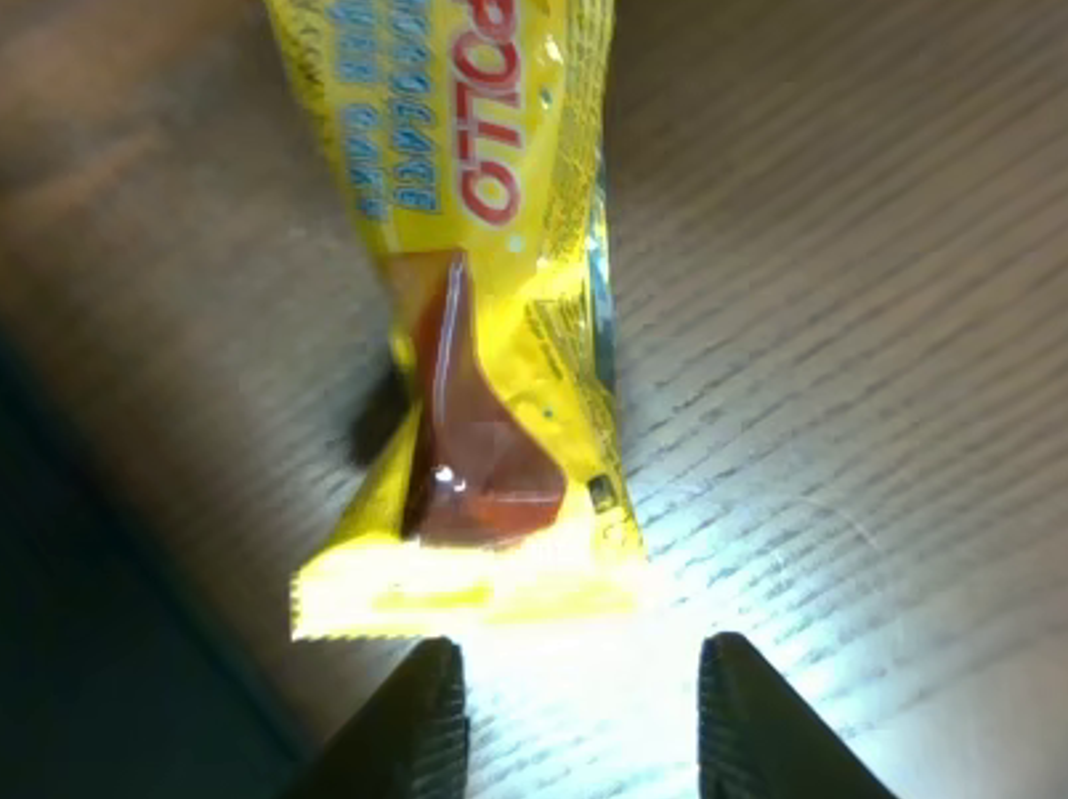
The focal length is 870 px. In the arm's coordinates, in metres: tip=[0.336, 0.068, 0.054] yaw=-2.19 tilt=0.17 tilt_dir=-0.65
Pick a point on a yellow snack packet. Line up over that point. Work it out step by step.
Yellow snack packet: pixel (439, 14)
Where the gripper would land: (570, 557)
Gap right in the image ≈ -0.017 m
Gap up in the image ≈ 0.074 m
Image right, in the arm's axes = (cos(yaw), sin(yaw)) = (cos(-2.19), sin(-2.19)) = (-0.580, -0.814)
Image up, in the arm's axes = (-sin(yaw), cos(yaw)) = (0.814, -0.580)
Move = gap right × image right + gap up × image up = -0.017 × (-0.580, -0.814) + 0.074 × (0.814, -0.580) = (0.070, -0.029) m
Target = tip + move = (0.336, 0.068) + (0.070, -0.029) = (0.406, 0.039) m
Distance to move = √(0.070² + (-0.029)²) = 0.076 m
Lined up before the move (within 0.02 m)? 0.076 ≥ 0.02, so no
